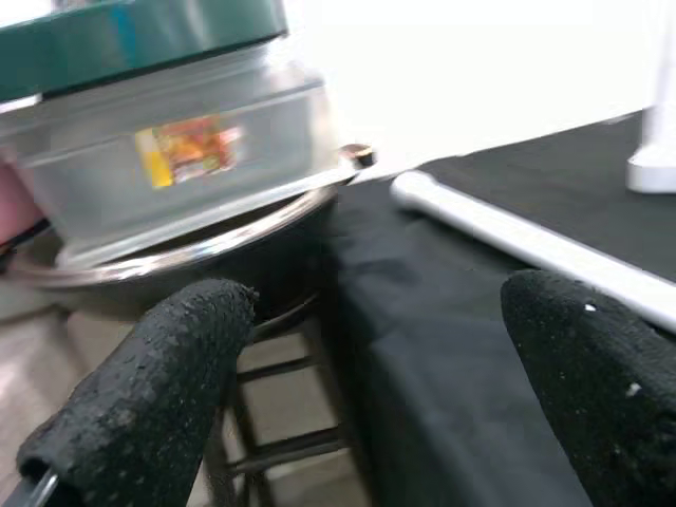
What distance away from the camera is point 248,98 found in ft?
1.433

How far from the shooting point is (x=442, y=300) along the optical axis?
1.224 feet

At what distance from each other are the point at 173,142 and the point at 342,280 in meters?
0.226

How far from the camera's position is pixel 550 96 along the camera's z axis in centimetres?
76.7

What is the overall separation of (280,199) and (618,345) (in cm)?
42.6

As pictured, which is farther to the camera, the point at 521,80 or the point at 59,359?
the point at 521,80

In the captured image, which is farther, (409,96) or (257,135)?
(409,96)

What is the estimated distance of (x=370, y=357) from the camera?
14.30 inches

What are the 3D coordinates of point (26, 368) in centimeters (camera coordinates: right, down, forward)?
(-31.7, 11.5, 43.0)

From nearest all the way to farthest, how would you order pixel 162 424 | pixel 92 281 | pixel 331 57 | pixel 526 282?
1. pixel 162 424
2. pixel 526 282
3. pixel 92 281
4. pixel 331 57

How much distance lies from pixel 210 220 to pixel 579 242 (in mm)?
384

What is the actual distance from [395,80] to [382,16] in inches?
3.87

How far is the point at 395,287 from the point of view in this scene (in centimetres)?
40.9

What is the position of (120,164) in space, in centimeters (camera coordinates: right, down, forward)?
(-23.0, -9.4, 44.5)

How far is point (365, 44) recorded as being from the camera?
2.243 feet

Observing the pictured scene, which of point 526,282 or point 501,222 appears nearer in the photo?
point 526,282

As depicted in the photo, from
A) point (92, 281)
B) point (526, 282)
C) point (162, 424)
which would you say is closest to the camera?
point (162, 424)

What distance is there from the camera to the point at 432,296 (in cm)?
38.3

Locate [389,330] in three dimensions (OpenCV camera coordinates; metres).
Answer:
(0.039, 0.062, 0.353)

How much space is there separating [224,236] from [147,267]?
78 millimetres

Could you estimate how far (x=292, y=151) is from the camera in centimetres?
47.6

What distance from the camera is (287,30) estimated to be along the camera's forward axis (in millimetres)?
431

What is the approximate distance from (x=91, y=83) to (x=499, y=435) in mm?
424
